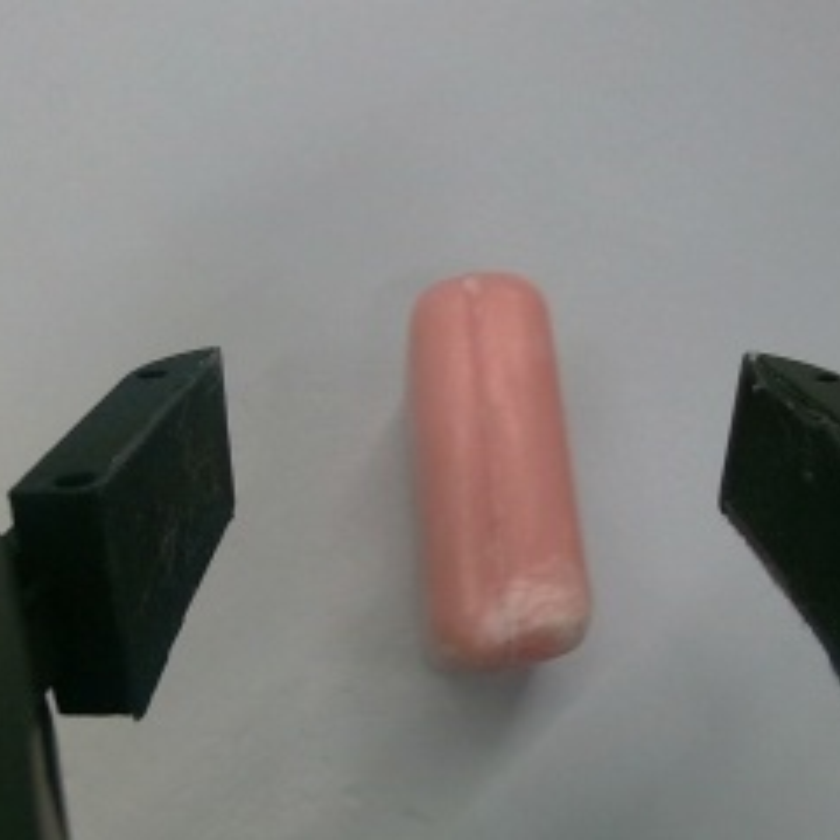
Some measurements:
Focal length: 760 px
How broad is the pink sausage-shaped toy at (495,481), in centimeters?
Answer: 2.9 cm
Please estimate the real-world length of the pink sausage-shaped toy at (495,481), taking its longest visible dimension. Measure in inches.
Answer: 3.0 in
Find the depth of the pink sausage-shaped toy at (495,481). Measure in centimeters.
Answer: 13.9 cm
